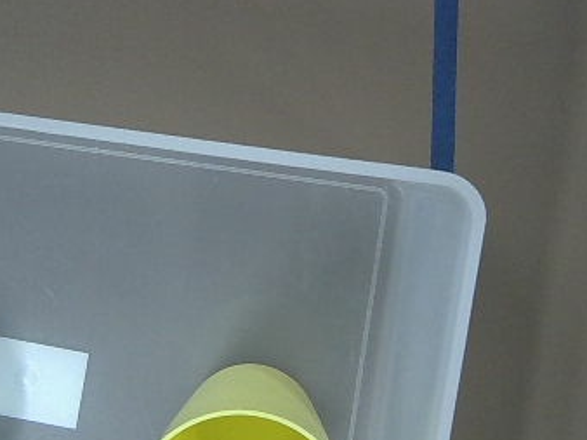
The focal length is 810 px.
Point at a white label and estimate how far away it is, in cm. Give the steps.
Position in the image: (32, 381)
Endpoints: (25, 420), (39, 345)
Span in the image = √((39 - 25)² + (420 - 345)²) = 76 px
Real span ≈ 3.4 cm
Distance = focal length × real span / span in the image = 810 × 3.4 / 76 = 36.2 cm
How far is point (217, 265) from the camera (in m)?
0.35
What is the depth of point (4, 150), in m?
0.35
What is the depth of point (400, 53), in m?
0.34
